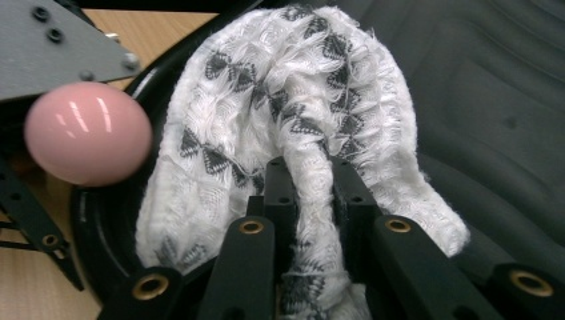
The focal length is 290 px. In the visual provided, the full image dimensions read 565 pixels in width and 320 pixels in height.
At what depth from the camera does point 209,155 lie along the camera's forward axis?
10.6cm

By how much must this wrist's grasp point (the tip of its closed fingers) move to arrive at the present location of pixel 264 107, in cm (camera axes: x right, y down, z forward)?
(-1.6, -2.8, 0.7)

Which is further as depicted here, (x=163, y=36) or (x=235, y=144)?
(x=163, y=36)

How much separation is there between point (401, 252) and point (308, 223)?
2.8 centimetres

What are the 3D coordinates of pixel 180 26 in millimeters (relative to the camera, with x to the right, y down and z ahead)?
(-132, -174, 375)

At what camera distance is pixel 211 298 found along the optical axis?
0.050 m

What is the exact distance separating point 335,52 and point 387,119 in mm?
35

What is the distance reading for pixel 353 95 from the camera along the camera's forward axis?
0.122m

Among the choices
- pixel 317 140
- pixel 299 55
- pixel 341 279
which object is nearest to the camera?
pixel 341 279

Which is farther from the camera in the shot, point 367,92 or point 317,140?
point 367,92

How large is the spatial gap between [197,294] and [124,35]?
0.351m

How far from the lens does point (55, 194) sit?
0.641 feet

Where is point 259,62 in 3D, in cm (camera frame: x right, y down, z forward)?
(-0.9, -4.0, 11.9)

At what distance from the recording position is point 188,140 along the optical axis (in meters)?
0.104

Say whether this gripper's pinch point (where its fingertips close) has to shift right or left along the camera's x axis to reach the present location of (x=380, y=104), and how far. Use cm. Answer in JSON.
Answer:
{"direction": "right", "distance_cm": 3.2}

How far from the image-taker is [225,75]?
11.7cm

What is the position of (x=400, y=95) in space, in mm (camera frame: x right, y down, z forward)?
(50, -28, 123)

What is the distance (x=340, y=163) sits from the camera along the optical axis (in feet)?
0.330

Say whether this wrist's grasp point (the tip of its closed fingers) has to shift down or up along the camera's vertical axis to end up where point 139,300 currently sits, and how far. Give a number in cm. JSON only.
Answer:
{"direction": "down", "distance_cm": 1.9}

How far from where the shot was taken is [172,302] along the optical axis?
0.052m

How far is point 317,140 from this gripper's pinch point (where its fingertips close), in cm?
2.0

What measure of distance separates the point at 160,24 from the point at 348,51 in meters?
0.326

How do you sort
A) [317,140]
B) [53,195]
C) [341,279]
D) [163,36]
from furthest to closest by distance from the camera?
1. [163,36]
2. [53,195]
3. [317,140]
4. [341,279]

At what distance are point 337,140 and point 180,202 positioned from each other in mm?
64

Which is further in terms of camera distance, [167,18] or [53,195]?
[167,18]

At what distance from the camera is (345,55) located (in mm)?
122

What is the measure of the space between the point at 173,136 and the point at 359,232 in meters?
0.070
